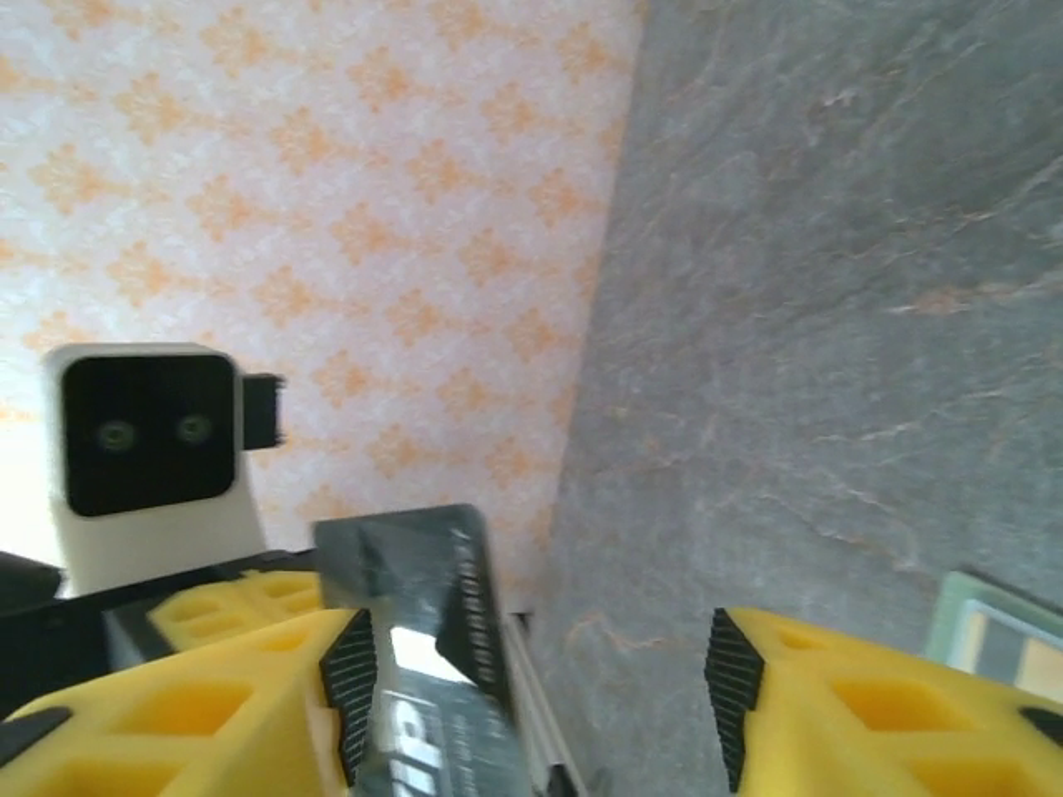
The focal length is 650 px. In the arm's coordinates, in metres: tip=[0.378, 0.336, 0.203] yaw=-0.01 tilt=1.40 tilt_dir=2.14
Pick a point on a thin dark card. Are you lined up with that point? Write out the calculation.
Thin dark card: at (417, 623)
Spot straight below the gripper: (540, 637)
Offset right in the image ≈ -0.010 m
Offset up in the image ≈ 0.003 m
Image right, in the arm's axes = (cos(yaw), sin(yaw)) = (cos(-0.01), sin(-0.01)) = (1.000, -0.010)
Image up, in the arm's axes = (-sin(yaw), cos(yaw)) = (0.010, 1.000)
Move = offset right × image right + offset up × image up = -0.010 × (1.000, -0.010) + 0.003 × (0.010, 1.000) = (-0.010, 0.003) m
New position = tip + move = (0.378, 0.336) + (-0.010, 0.003) = (0.368, 0.339) m
Length of the move = √((-0.010)² + 0.003²) = 0.010 m
Lined up (within 0.02 m)? 0.010 < 0.02, so yes
